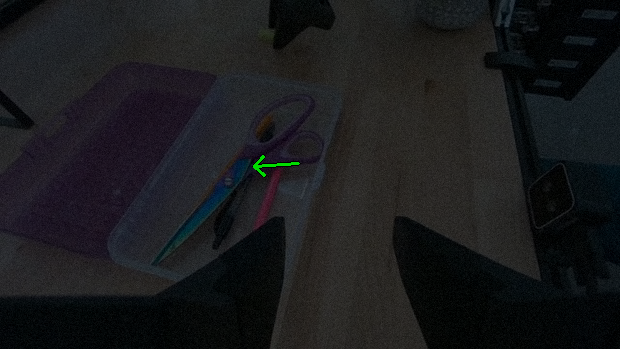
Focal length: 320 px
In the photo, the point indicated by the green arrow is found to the left of the gripper.
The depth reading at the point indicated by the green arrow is 28.3 cm.
